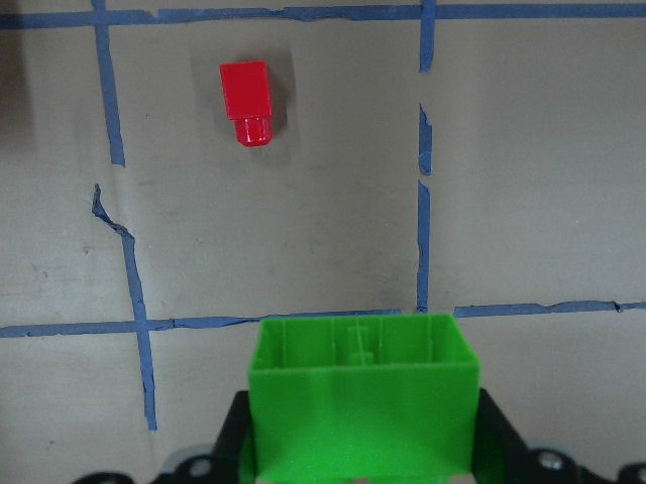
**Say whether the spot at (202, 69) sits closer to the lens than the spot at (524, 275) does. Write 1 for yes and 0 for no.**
1

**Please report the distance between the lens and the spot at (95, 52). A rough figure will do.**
340mm

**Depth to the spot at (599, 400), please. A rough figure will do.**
438mm

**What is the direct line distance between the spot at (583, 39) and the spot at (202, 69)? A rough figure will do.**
288mm

